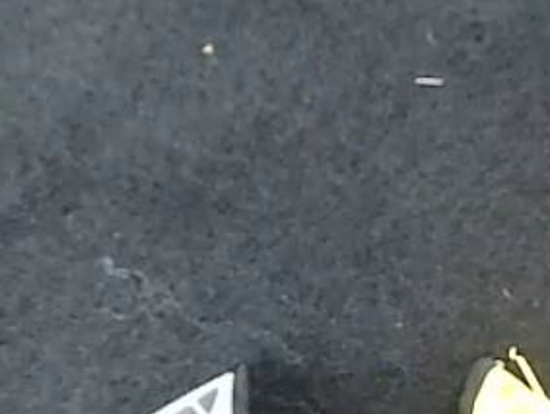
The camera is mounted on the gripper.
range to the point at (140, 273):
4.4 inches
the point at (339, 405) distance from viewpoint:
4.5 inches
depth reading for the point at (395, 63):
4.2 inches
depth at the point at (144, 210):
4.4 inches
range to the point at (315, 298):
4.4 inches
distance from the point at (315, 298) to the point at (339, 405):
0.6 inches
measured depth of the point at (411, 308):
4.4 inches
